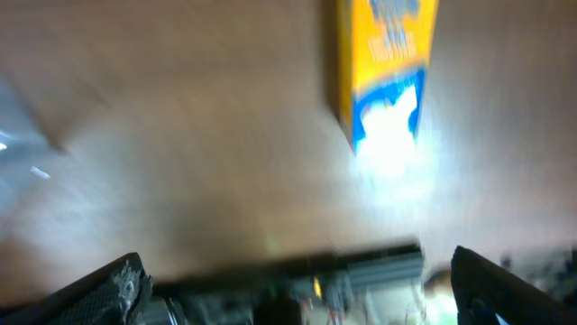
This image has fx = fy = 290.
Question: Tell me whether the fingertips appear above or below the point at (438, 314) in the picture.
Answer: Above.

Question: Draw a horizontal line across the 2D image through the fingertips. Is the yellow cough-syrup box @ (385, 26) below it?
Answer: No.

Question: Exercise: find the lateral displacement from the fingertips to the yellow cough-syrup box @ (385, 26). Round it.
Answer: Right by 7cm.

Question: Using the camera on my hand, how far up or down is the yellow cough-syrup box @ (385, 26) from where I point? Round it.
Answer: Up by 7cm.

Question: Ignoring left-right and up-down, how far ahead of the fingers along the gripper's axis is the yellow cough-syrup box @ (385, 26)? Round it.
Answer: About 14cm.

